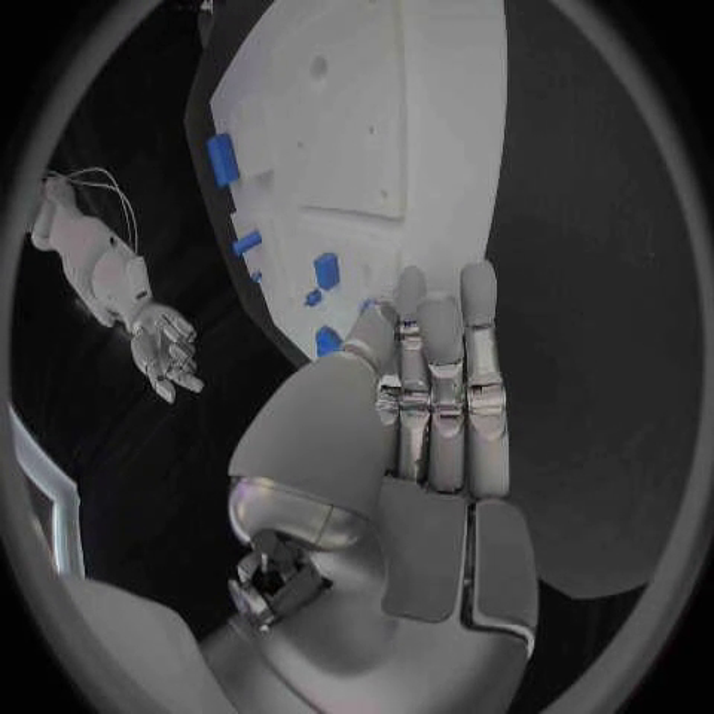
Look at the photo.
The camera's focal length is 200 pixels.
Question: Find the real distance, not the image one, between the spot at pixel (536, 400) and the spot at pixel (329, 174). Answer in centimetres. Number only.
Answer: 19.9

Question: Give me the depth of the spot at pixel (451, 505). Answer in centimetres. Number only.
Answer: 6.7

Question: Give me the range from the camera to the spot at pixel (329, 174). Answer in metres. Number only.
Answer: 0.123

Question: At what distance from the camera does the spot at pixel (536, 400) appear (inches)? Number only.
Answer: 4.4

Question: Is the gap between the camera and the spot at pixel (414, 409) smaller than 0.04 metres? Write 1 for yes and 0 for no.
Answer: 0

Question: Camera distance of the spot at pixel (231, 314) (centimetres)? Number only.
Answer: 75.9

